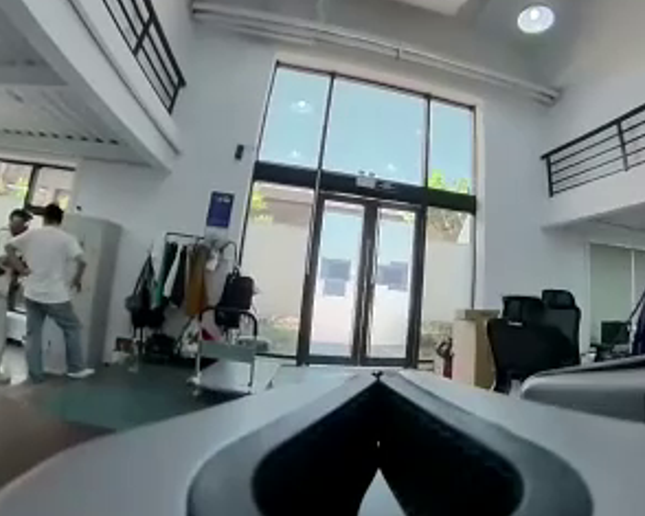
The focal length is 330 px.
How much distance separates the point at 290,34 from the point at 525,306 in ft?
15.76

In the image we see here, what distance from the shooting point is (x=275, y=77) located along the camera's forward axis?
488.3 cm

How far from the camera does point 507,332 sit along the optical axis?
202.8 cm

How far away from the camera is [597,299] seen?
514.2cm

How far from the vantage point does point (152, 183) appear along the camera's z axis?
4.30 metres

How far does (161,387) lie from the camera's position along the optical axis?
10.664 ft

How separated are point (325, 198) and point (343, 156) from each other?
72.7 cm

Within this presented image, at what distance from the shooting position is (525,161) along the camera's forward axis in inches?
201.40

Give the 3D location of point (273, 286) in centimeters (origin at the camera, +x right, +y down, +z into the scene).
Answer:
(-70.6, 41.1, 481.1)

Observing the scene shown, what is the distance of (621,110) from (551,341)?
13.924 ft

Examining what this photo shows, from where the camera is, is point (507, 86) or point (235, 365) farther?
point (507, 86)

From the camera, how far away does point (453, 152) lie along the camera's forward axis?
17.110 ft

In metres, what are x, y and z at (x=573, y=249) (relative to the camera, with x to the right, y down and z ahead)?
(4.675, -0.035, 5.158)

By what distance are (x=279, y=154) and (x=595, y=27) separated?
584.5 cm

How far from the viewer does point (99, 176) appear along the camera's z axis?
13.775ft

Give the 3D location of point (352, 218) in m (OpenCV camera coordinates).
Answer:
(0.443, -0.598, 5.003)

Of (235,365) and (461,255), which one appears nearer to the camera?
(235,365)

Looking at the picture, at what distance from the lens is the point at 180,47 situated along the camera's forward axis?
4184 mm

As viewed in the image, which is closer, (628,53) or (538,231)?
(628,53)

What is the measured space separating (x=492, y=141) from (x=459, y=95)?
103.2cm

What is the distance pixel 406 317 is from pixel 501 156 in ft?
10.64
